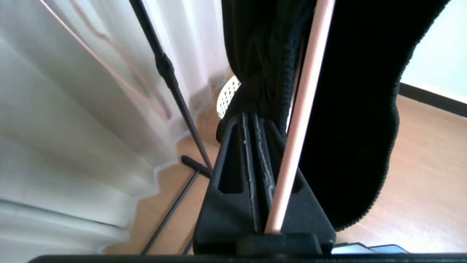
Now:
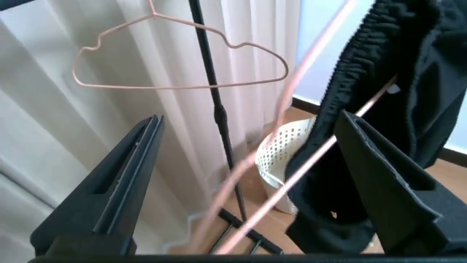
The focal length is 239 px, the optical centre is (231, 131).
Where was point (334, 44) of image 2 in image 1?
out of view
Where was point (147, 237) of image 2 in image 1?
[110, 195]
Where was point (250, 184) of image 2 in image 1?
[215, 129]
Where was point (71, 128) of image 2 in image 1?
out of view
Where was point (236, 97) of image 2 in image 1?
[191, 36]
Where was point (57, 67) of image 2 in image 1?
out of view
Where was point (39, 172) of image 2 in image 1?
out of view
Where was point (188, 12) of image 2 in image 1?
out of view
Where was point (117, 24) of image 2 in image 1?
out of view
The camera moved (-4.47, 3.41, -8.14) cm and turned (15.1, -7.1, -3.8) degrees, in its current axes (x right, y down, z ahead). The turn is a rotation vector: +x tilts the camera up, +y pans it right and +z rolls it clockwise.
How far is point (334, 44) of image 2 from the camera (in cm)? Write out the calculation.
In image 1: out of view, so can't triangulate
Estimated depth ≈ 134.6 cm
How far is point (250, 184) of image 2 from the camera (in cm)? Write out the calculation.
In image 1: (215, 129)
Lens distortion: small
With the camera's turn undone = (215, 129) rotated by (-15.1, 7.1, 3.8) degrees = (243, 193)
Disparity in y = 193 - 184 = 9 px, too small to triangulate
Estimated depth ≈ 141.9 cm
